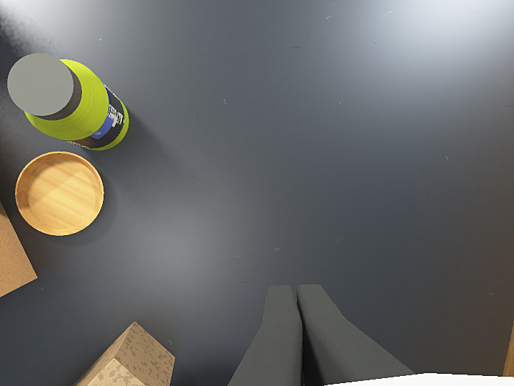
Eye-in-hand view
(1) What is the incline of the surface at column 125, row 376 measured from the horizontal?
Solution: Around 1 degree
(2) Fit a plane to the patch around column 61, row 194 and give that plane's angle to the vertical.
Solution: Around 90 degrees
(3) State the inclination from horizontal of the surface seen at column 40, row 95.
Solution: Around 0 degrees
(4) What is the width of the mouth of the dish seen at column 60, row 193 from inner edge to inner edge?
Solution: Around 2.2 inches
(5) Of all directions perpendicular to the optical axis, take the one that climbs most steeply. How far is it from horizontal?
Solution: Around 7 degrees
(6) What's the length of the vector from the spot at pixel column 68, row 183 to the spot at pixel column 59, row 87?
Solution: Around 4.3 inches
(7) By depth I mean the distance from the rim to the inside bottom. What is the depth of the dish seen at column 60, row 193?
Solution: Around 0.3 inches
